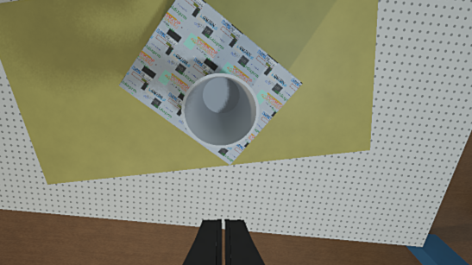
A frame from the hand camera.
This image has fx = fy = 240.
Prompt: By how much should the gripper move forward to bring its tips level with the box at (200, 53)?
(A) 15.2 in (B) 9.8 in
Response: (B)

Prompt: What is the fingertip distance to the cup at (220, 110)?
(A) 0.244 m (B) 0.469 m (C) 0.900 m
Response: (A)

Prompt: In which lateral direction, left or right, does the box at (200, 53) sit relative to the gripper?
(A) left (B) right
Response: (A)

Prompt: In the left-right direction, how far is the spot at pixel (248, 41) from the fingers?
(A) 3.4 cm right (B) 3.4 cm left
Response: (A)

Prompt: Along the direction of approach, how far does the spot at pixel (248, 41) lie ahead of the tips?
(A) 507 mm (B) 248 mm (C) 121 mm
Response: (B)

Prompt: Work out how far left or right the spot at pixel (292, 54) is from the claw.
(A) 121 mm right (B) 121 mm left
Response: (A)

